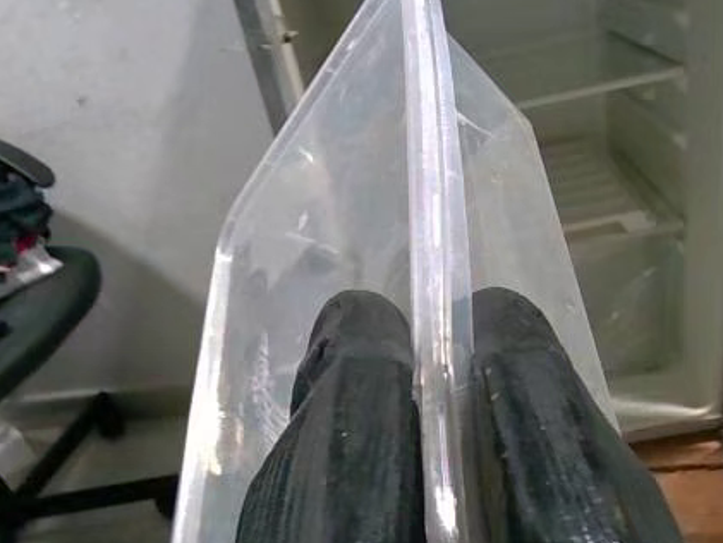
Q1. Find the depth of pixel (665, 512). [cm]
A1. Roughly 6.0 centimeters.

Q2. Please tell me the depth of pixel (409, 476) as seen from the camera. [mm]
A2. Roughly 63 millimeters.

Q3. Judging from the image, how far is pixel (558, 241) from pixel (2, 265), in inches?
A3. Roughly 39.4 inches.

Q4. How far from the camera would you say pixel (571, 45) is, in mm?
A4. Roughly 928 millimeters.

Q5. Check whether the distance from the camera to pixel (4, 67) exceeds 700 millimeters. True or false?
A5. True.

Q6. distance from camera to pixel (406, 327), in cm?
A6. Roughly 8.5 centimeters.

